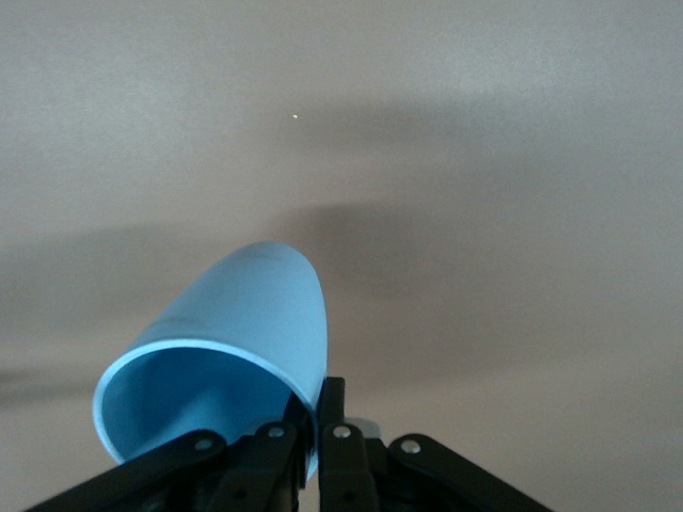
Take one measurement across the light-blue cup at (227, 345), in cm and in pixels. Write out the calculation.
Real size ≈ 7.9 cm
Endpoints: (109, 366), (326, 328)
Apparent size = √((326 - 109)² + (366 - 328)²) = 220 px
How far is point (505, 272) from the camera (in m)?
0.391
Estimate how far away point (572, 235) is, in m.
0.391
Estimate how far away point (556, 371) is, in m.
0.443
